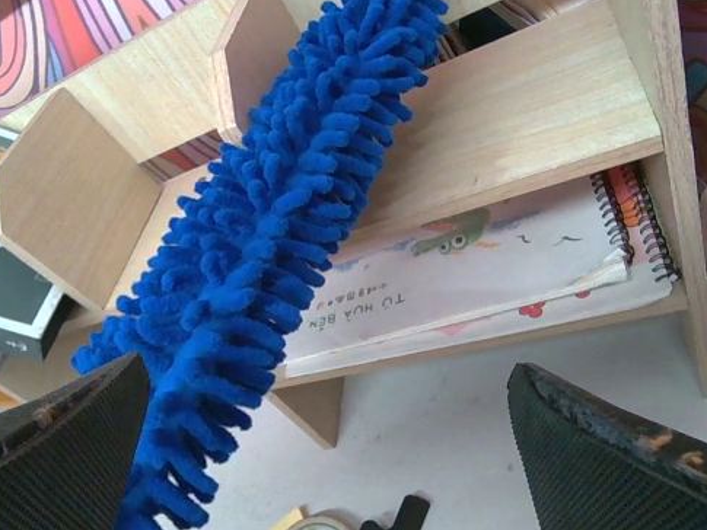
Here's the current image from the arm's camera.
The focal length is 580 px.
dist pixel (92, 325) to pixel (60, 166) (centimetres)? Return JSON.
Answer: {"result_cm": 12.1}
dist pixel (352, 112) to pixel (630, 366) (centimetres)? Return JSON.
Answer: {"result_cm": 33.9}
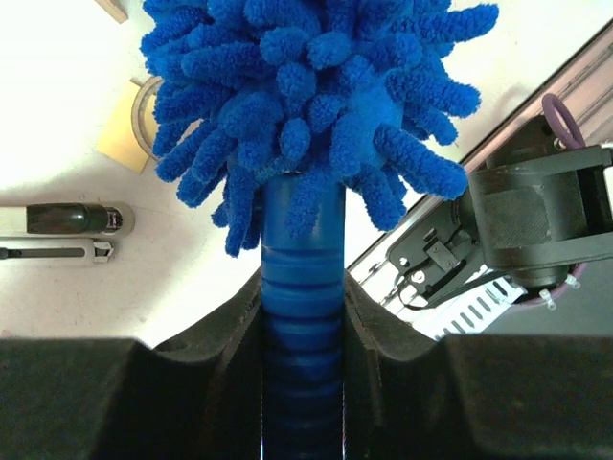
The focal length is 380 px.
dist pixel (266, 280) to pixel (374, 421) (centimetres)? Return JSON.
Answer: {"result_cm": 5.2}
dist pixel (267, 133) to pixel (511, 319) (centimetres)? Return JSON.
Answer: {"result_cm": 35.8}
